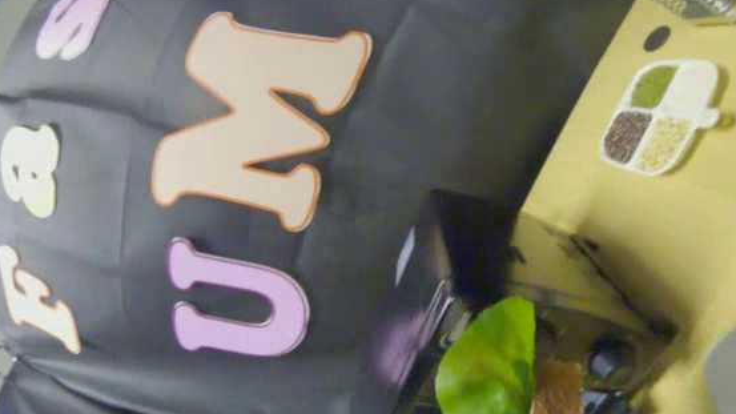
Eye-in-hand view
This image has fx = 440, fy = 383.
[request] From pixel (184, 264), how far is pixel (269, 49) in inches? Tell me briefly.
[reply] Looks like 18.2 inches.
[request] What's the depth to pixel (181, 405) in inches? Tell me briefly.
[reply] 37.1 inches or so.
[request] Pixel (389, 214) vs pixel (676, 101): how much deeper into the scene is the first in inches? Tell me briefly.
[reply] Just about 13.9 inches.
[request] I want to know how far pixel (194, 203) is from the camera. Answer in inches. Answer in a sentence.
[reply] It's 29.7 inches away.
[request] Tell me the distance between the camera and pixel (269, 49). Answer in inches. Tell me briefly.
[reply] Roughly 26.0 inches.
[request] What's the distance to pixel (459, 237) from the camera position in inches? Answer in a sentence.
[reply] It's roughly 13.0 inches from the lens.
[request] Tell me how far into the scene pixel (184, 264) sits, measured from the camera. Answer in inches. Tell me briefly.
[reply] 31.7 inches or so.
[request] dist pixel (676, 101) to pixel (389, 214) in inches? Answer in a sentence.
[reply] It's about 19.2 inches.
